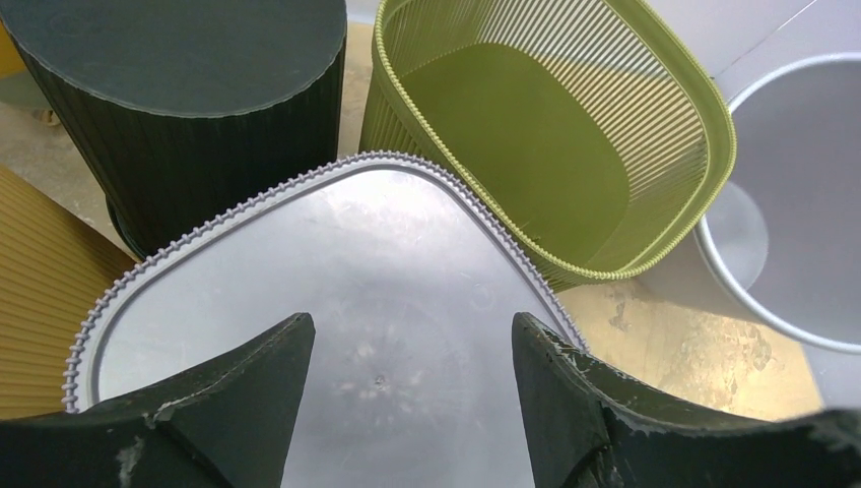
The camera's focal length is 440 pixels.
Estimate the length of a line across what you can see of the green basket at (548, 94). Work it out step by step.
Actual span ≈ 28.2 cm
Opposite edges: (361, 144), (734, 144)
Span in the image = 734 - 361 = 373 px
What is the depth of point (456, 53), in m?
0.406
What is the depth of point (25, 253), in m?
0.224
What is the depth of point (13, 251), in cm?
21.4
